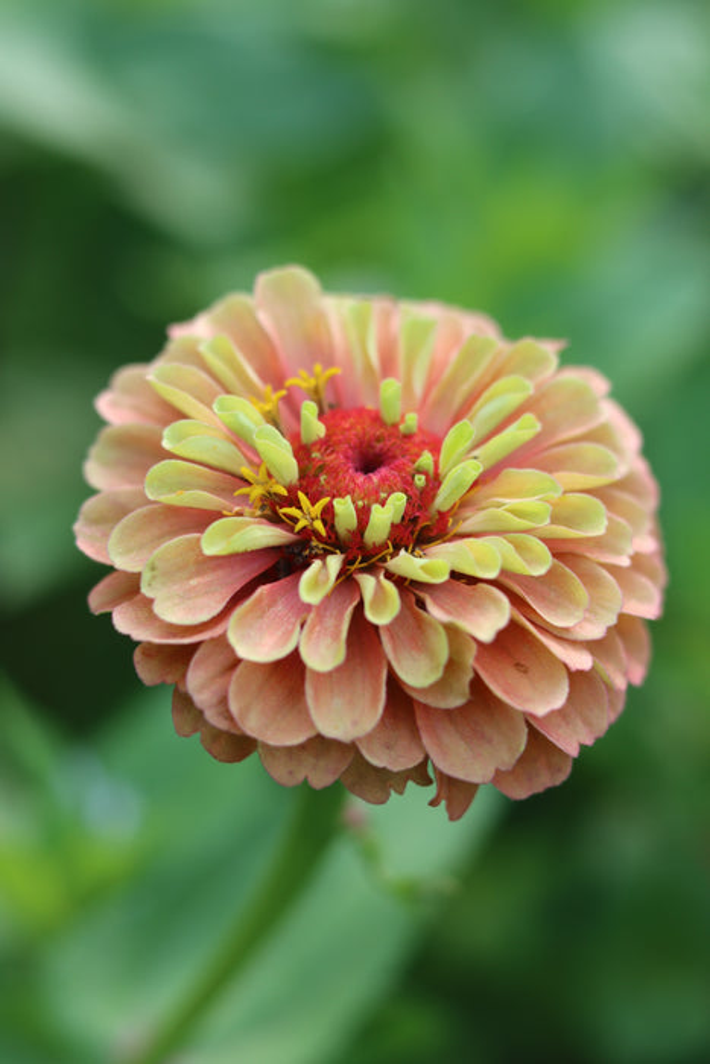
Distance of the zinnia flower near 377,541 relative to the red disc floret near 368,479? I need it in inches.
0.4in
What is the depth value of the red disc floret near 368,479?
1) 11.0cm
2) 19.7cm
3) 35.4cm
2
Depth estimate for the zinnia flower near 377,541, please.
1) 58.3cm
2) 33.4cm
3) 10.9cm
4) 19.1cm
4
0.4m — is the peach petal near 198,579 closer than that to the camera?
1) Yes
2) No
1
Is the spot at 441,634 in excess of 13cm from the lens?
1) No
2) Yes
2
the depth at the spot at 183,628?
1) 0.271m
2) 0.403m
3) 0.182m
3
